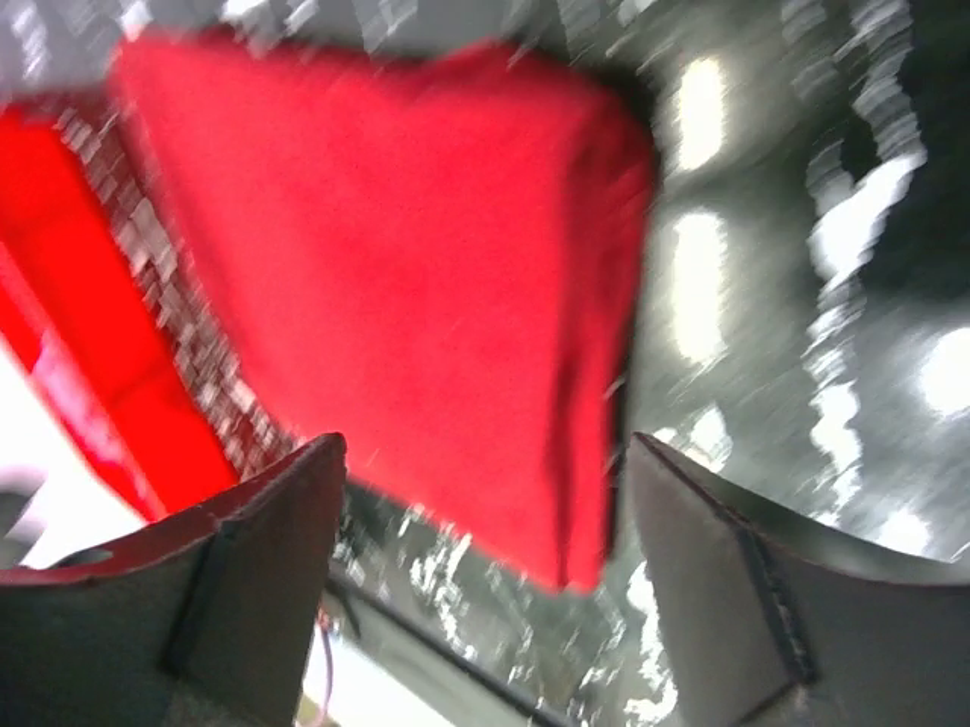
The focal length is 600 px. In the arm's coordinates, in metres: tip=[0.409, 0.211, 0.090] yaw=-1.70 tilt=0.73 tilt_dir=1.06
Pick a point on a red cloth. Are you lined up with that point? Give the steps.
Red cloth: at (413, 235)
Spot straight below the gripper: (616, 338)
Offset right in the image ≈ -0.077 m
Offset up in the image ≈ 0.019 m
Image right, in the arm's axes = (cos(yaw), sin(yaw)) = (cos(-1.70), sin(-1.70)) = (-0.129, -0.992)
Image up, in the arm's axes = (-sin(yaw), cos(yaw)) = (0.992, -0.129)
Move = offset right · image right + offset up · image up = -0.077 · (-0.129, -0.992) + 0.019 · (0.992, -0.129) = (0.029, 0.074) m
Goal = tip + move = (0.409, 0.211) + (0.029, 0.074) = (0.438, 0.285) m
Length of the move = √(0.029² + 0.074²) = 0.079 m
Lined up (within 0.02 m)? 0.079 ≥ 0.02, so no
